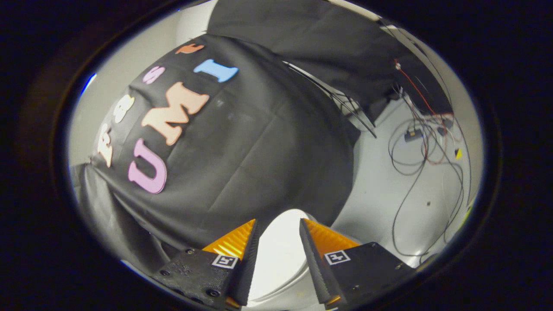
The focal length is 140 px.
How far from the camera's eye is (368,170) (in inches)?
26.81

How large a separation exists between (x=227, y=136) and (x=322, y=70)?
0.94 metres

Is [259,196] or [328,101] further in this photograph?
[328,101]

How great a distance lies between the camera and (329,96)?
1067mm

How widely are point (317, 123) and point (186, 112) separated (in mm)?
746

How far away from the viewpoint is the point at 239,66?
0.69 metres

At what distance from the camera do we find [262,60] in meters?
0.78

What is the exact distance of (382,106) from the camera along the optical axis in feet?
2.80

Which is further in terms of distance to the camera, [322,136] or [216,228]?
[322,136]

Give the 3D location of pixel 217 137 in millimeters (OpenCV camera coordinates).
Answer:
(-299, -113, 608)

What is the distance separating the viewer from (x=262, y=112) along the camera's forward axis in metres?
0.69

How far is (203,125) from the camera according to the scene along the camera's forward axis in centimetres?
59.1

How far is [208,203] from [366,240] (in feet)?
2.40

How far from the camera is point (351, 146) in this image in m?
0.93

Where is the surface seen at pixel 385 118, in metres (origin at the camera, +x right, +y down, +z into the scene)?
(0.764, -0.333, 0.758)

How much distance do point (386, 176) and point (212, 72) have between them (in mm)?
1200

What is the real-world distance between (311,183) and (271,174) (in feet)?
0.73

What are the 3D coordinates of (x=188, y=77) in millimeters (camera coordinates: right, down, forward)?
(-581, -589, 573)

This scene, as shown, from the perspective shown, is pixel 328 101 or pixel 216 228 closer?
pixel 216 228

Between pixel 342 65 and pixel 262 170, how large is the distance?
104.0 cm

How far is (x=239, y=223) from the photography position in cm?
58.4
